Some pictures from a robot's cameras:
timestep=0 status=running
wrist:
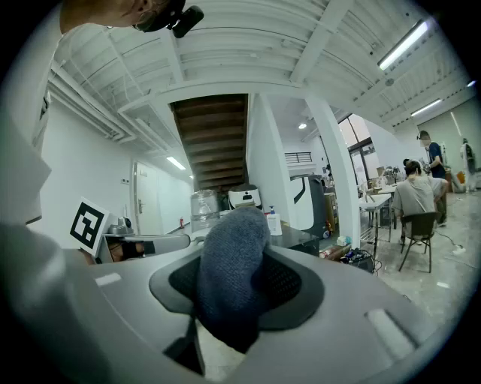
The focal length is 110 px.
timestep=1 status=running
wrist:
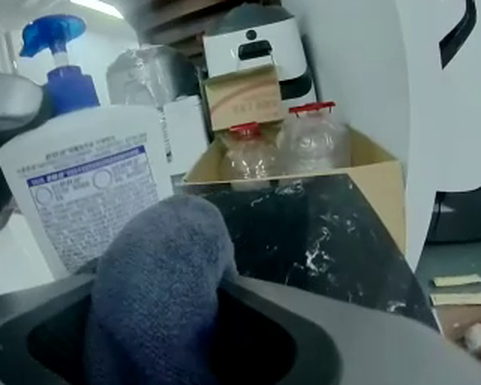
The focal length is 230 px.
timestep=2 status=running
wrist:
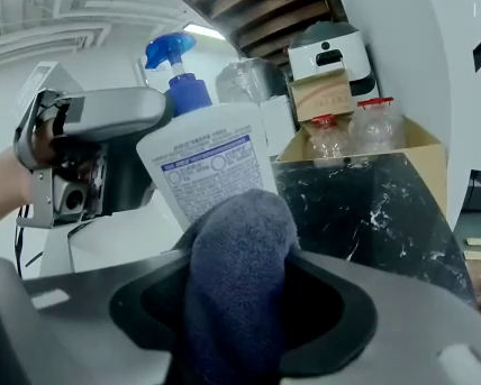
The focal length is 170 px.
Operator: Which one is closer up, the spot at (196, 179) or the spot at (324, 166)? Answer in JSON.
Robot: {"value": "spot at (196, 179)"}
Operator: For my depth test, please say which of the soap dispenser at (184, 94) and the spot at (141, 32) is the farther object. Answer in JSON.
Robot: {"value": "spot at (141, 32)"}
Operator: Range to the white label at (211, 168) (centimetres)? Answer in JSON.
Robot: {"value_cm": 10}
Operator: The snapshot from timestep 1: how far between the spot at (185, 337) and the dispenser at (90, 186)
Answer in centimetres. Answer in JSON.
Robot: {"value_cm": 8}
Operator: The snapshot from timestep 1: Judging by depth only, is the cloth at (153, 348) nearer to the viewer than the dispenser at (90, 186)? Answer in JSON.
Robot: {"value": true}
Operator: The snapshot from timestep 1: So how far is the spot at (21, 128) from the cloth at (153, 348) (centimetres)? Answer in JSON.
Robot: {"value_cm": 11}
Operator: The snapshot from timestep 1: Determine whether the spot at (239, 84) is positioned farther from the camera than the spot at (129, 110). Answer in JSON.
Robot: {"value": true}
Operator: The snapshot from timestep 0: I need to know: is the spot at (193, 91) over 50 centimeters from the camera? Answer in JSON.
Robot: {"value": true}
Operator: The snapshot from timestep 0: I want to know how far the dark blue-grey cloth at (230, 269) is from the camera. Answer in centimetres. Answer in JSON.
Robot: {"value_cm": 7}
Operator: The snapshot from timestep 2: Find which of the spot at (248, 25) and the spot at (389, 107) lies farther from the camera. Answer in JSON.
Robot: {"value": "spot at (248, 25)"}
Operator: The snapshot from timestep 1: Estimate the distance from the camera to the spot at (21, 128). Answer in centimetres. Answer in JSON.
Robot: {"value_cm": 7}
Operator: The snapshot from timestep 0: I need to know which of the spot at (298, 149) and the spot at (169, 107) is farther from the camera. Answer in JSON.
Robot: {"value": "spot at (298, 149)"}
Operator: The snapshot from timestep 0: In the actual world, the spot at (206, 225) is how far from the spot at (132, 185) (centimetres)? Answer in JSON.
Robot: {"value_cm": 187}
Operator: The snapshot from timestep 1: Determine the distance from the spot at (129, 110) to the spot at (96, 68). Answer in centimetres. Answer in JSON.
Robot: {"value_cm": 358}
